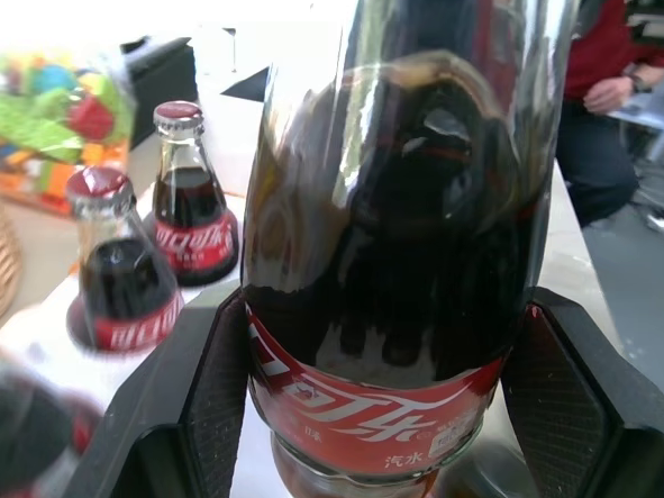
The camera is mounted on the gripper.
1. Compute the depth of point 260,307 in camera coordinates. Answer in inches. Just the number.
3.0
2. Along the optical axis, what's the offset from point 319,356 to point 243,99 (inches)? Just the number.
25.1
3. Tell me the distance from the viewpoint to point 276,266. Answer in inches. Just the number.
2.8
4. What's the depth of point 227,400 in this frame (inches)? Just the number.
2.9
